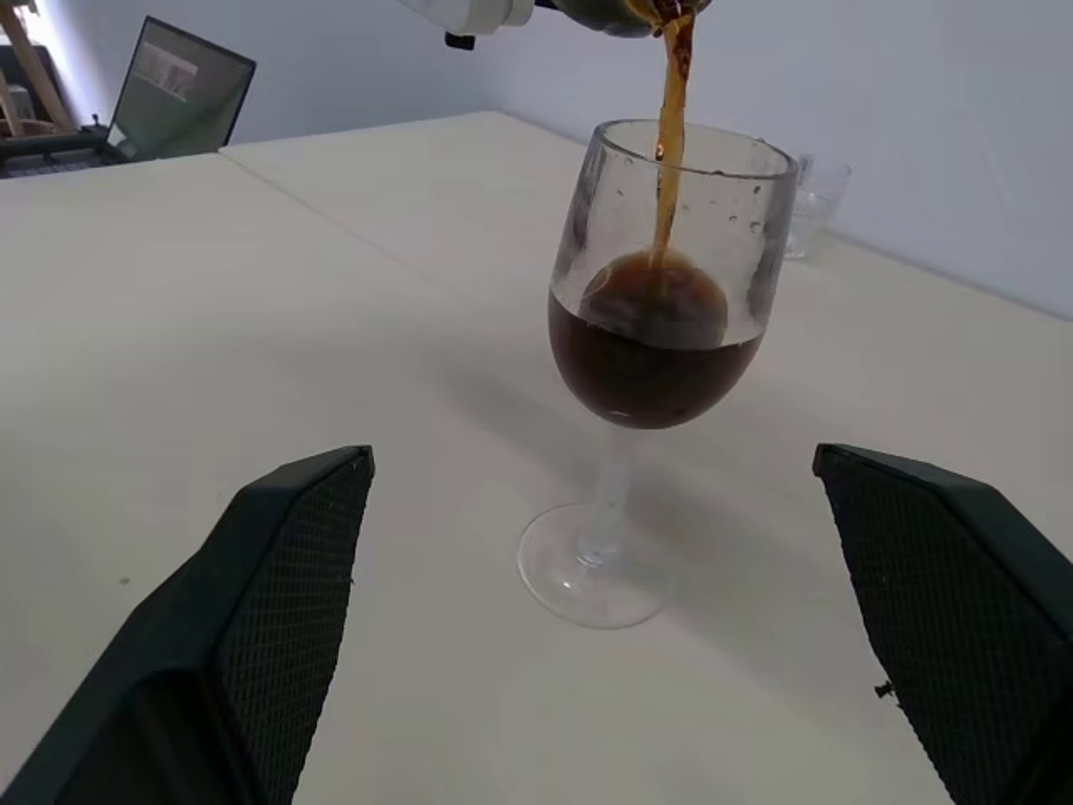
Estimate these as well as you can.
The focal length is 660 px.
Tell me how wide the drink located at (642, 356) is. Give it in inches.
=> Approximately 2.2 inches.
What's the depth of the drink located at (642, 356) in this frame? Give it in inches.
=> Approximately 7.8 inches.
